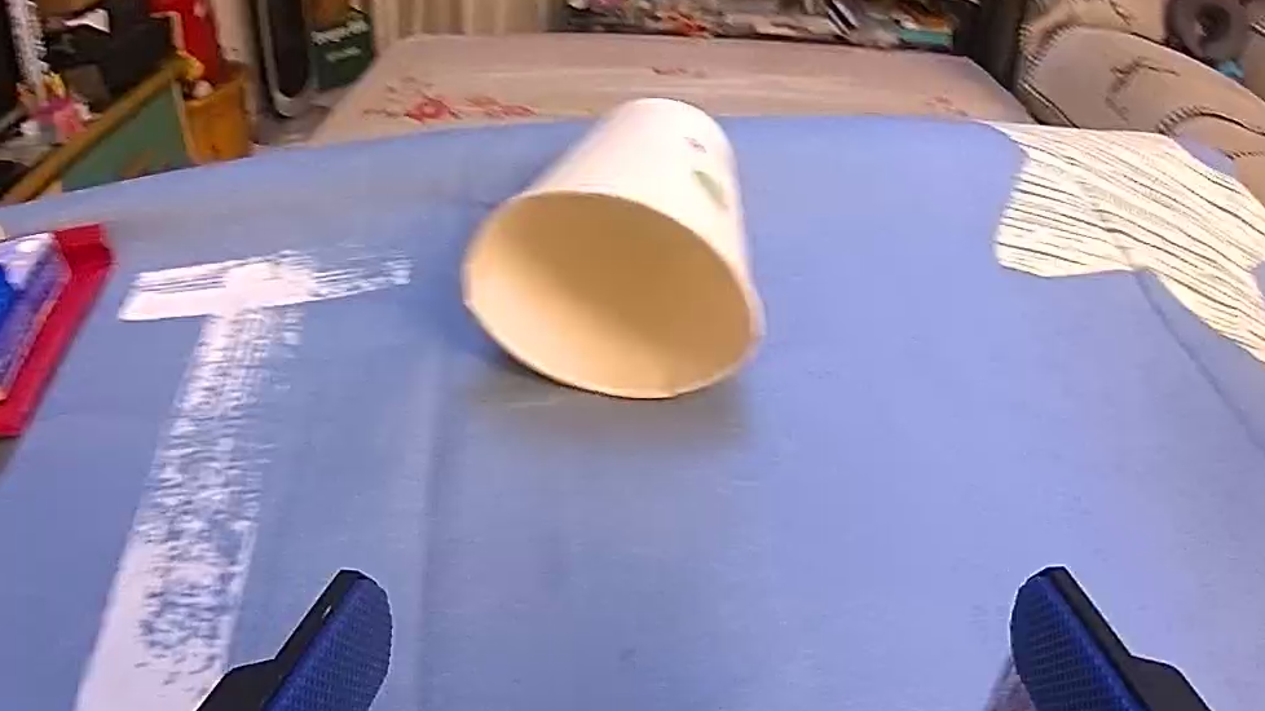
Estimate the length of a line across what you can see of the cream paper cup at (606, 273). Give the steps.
True size ≈ 7.5 cm
Edges: (583, 138), (629, 399)
Size in pixels = √((629 − 583)² + (399 − 138)²) = 265 px
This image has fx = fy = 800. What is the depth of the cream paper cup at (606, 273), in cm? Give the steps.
Distance from the camera = focal length × true size ÷ size in pixels = 800 × 7.5 ÷ 265 = 22.6 cm
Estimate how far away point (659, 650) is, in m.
0.168
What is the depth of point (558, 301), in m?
0.221
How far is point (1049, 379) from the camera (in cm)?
24.4
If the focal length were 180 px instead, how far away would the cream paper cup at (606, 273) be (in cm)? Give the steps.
Distance from the camera = focal length × true size ÷ size in pixels = 180 × 7.5 ÷ 265 = 5.1 cm
